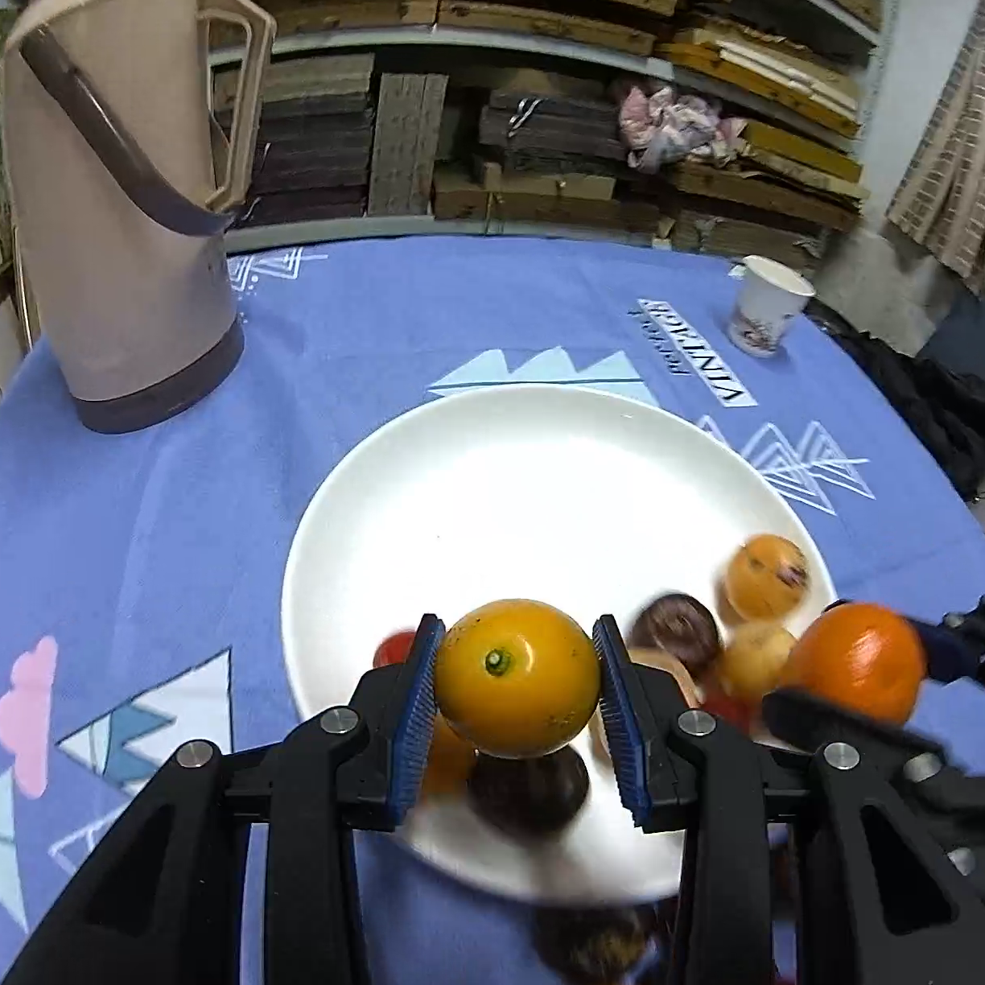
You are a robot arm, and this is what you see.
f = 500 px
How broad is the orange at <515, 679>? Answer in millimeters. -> About 35 mm.
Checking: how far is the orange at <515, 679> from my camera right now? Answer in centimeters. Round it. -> Close to 9 cm.
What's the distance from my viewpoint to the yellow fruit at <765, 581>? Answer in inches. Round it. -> Roughly 8 in from the viewpoint.
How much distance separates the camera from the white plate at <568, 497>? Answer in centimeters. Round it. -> The camera is 27 cm from the white plate at <568, 497>.
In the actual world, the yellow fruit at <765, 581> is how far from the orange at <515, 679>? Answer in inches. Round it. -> Close to 6 in.
